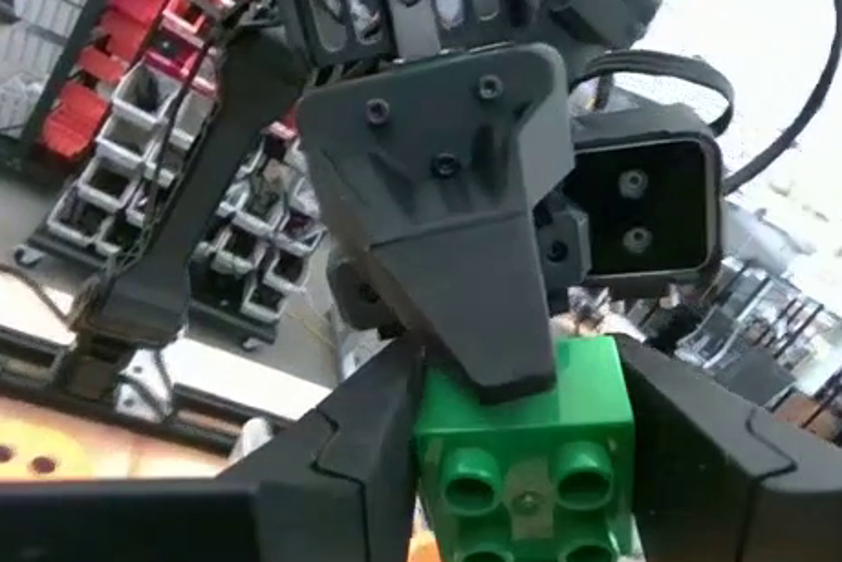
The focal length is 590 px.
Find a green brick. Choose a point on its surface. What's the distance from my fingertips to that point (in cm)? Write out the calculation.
Where the fingertips would meet: pixel (509, 357), depth ≈ 10.9 cm
Green brick: pixel (526, 487), depth ≈ 8.6 cm
Ahead = object depth - fingertip depth = 8.6 - 10.9 = -2.3 cm
Right of the fingertips ≈ 0.0 cm
Down from the fingertips ≈ 1.5 cm
Straight-line distance = √(ahead² + right² + down²) = √((-2.3)² + 0.0² + 1.5²) = 2.7 cm
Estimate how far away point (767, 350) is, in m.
4.089
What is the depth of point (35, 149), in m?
2.278
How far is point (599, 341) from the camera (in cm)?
9.5
